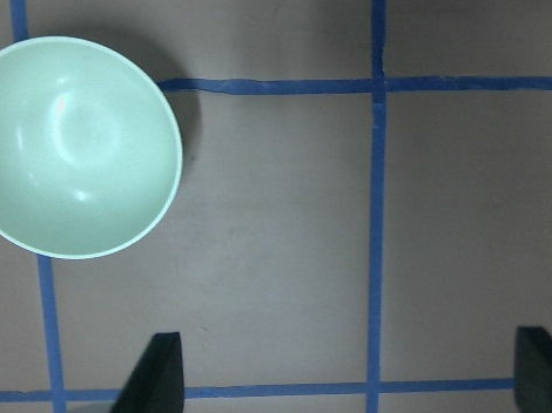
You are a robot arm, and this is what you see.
how far sideways is the green bowl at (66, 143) from the tool tip
[A] 0.176 m right
[B] 0.176 m left
-> [B] 0.176 m left
Would moving the gripper 0.1 m in its pointing direction leave it still before the green bowl?
[A] No
[B] Yes
-> [B] Yes
Identify whether the end effector should move up or down in the wrist image to point at the green bowl.
[A] up
[B] down
-> [A] up
